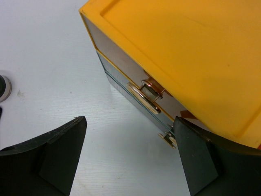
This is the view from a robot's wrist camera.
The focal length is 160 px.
What's the left-right separation from the fingertips to the orange box at (171, 45)? 0.031 meters to the right
What's the remaining forward stroke to the orange box at (171, 45)? roughly 0.025 meters
